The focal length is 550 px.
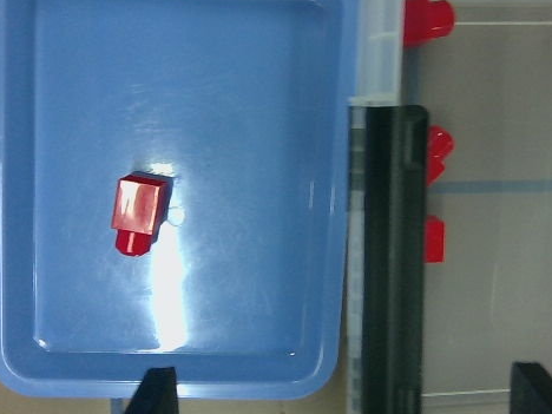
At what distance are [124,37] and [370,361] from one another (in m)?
0.294

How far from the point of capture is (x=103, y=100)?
0.418m

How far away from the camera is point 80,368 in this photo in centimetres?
43.6

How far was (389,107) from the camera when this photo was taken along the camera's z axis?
0.832 feet

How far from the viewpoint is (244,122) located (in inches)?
16.76

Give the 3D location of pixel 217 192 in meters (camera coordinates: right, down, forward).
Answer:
(-0.046, -0.011, 0.433)

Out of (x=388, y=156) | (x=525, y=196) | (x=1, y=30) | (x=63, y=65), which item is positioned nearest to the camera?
(x=388, y=156)

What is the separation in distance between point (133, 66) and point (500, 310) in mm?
356

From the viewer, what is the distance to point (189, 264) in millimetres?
441

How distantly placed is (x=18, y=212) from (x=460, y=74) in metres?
0.355

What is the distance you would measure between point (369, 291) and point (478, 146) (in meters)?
0.222

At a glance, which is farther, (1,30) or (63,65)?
(63,65)

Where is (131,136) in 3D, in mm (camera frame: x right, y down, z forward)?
(-111, -55, 423)

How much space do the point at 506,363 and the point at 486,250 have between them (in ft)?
0.332

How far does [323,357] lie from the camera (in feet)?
1.426

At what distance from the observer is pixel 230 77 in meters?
0.420

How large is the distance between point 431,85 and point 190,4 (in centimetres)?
19.6

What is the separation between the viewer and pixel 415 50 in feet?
1.379

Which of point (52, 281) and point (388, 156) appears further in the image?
point (52, 281)

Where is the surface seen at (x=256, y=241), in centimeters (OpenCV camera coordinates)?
(-1.5, 2.7, 44.1)

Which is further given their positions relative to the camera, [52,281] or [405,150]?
[52,281]

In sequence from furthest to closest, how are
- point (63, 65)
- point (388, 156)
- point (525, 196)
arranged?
point (525, 196)
point (63, 65)
point (388, 156)

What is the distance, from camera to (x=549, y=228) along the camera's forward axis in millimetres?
448
